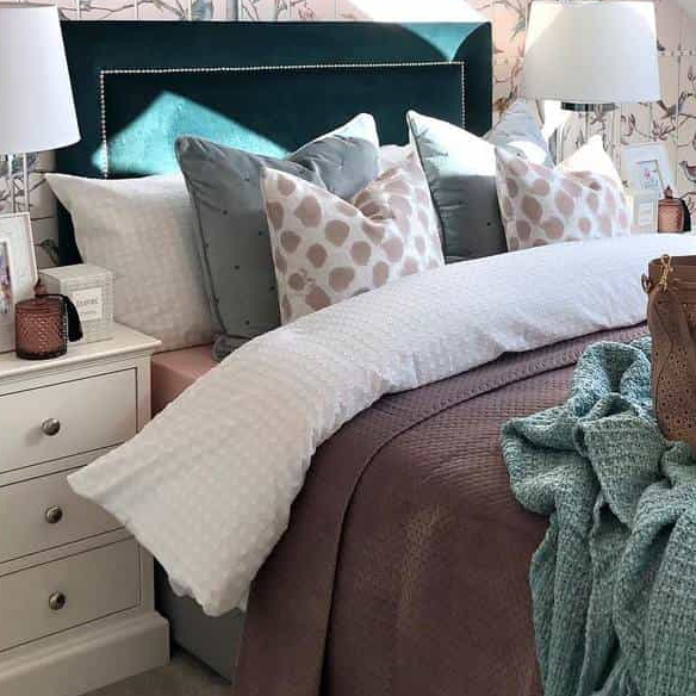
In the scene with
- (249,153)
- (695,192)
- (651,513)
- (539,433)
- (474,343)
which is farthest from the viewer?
(695,192)

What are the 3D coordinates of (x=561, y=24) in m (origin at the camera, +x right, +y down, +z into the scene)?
(0.56, -0.84, 3.39)

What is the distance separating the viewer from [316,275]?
2536 mm

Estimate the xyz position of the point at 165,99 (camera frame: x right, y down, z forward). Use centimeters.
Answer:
(-40, -55, 294)

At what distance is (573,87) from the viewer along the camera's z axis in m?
3.40

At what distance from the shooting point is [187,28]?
297cm

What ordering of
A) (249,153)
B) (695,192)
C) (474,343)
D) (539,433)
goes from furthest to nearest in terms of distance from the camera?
(695,192) > (249,153) > (474,343) > (539,433)

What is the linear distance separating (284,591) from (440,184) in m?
1.20

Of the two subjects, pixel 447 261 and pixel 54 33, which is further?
pixel 447 261

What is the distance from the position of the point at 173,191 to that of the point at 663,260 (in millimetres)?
1262

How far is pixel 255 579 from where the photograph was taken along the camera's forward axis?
218cm

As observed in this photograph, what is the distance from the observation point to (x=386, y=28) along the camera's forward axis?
3353 mm

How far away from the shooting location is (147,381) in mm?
2594

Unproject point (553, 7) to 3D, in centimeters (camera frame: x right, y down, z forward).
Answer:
(54, -89, 341)

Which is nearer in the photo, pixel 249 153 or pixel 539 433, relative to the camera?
pixel 539 433

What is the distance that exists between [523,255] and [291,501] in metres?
0.79

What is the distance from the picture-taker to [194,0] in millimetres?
3036

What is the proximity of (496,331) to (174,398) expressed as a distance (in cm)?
63

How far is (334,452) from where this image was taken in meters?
2.11

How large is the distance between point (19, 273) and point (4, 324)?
100 millimetres

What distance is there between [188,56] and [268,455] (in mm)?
1229

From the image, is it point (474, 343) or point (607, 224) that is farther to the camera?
point (607, 224)

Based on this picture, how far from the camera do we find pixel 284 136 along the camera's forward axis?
3.17 metres
